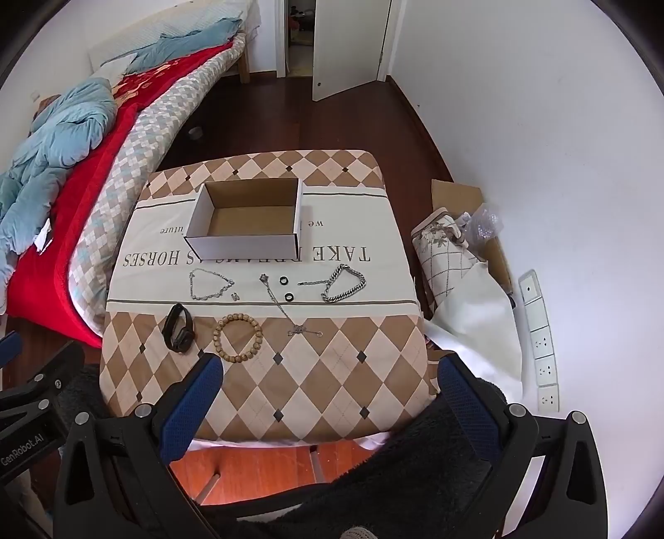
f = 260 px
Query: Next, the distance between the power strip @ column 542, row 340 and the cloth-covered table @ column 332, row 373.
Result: 0.678 meters.
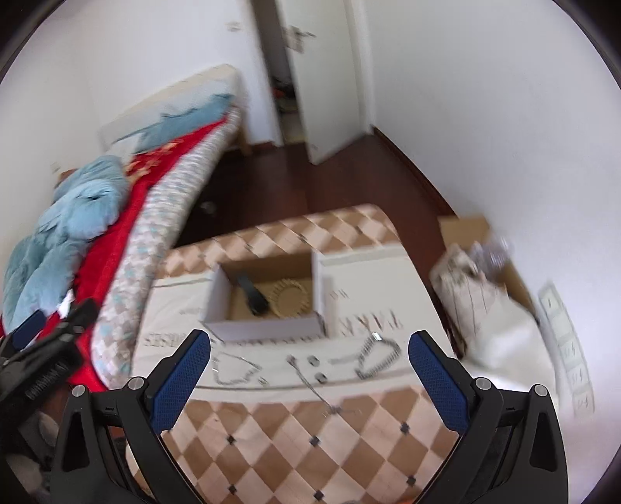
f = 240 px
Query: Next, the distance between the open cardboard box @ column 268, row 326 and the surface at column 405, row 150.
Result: 1.643 meters.
